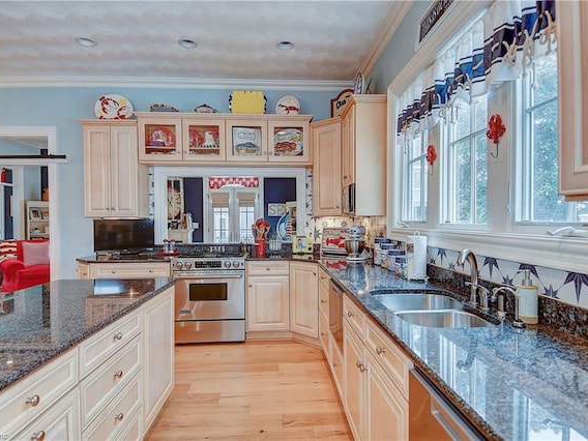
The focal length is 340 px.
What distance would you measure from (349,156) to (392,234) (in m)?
0.90

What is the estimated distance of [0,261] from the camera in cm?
586

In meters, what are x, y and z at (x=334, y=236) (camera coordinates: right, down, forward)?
(0.46, 0.18, 3.74)

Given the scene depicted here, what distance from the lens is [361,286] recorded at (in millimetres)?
2042

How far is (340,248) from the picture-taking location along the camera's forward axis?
144 inches

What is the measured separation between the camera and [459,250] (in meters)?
1.86

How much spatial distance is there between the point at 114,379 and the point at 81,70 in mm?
3731

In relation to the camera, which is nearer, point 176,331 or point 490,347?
point 490,347

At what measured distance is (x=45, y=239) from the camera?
6774 mm

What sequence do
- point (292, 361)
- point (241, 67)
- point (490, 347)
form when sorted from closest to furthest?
point (490, 347) → point (292, 361) → point (241, 67)

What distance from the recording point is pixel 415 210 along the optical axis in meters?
2.70

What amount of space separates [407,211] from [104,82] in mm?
3808

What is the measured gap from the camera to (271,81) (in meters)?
4.10

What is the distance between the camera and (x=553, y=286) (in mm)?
1219

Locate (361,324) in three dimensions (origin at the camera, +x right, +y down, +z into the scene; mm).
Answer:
(349, 533, 1708)

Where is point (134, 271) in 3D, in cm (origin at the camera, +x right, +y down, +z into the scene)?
(-167, 54, 357)

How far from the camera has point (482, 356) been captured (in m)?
0.98

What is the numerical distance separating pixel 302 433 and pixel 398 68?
111 inches

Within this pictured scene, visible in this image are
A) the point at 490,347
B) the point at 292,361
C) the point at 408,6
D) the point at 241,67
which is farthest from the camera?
the point at 241,67

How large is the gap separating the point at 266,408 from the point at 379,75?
121 inches

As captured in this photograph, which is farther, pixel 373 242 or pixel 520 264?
pixel 373 242

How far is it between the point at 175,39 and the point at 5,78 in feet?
7.98

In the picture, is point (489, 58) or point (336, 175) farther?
point (336, 175)
